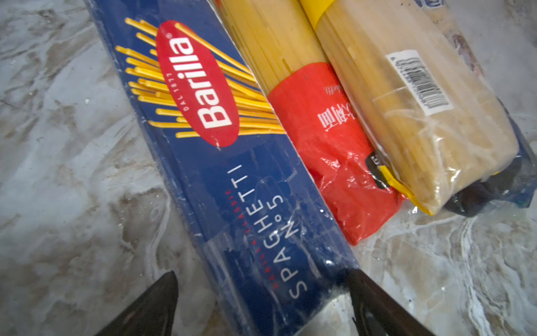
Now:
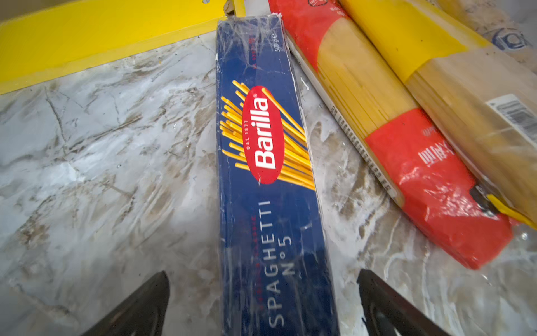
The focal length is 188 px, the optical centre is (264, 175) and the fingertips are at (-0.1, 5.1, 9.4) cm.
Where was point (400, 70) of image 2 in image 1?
[310, 11]
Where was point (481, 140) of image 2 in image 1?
[377, 101]
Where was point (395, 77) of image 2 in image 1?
[306, 20]
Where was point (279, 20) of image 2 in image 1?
out of view
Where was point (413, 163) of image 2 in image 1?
[312, 126]
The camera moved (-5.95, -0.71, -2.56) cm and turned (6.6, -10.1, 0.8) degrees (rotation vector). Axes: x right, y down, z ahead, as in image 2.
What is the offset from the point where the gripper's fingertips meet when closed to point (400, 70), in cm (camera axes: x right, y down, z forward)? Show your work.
In image 1: (310, 11)
Lens distortion: small
Without the rotation = (310, 11) rotated by (-6.6, 10.1, -0.8) degrees = (339, 37)
Parallax in x = 339 - 400 = -61 px
Pixels from centre = 339 - 264 = 75 px
Depth = (focal length · move right - pixels from centre · move ahead) / parallax = (188 · (-5.95) - 75 · (-2.56)) / (-61) = (-1118.6 - (-192)) / (-61) = -926.6 / (-61) = 15.2 cm
Right of the camera ≈ 11.0 cm
Down from the camera ≈ -8.0 cm
Offset = (right, down, depth) - fingertips = (11.0, -8.0, 15.2) - (-0.1, 5.1, 9.4) = (11.1, -13.1, 5.8) cm
Between the fingers? no
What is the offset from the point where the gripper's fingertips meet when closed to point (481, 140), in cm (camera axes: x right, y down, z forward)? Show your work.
In image 1: (377, 101)
Lens distortion: small
Without the rotation = (377, 101) rotated by (-6.6, 10.1, -0.8) degrees = (421, 115)
Parallax in x = 421 - 481 = -60 px
Pixels from centre = 421 - 264 = 157 px
Depth = (focal length · move right - pixels from centre · move ahead) / parallax = (188 · (-5.95) - 157 · (-2.56)) / (-60) = (-1118.6 - (-401.92)) / (-60) = -716.68 / (-60) = 11.9 cm
Right of the camera = (x - centre x) · depth / focal length = (481 - 264) · 11.9 / 188 = 13.7 cm
Down from the camera = (y - centre y) · depth / focal length = (140 - 175) · 11.9 / 188 = -2.2 cm
Offset = (right, down, depth) - fingertips = (13.7, -2.2, 11.9) - (-0.1, 5.1, 9.4) = (13.8, -7.3, 2.5) cm
Between the fingers? no
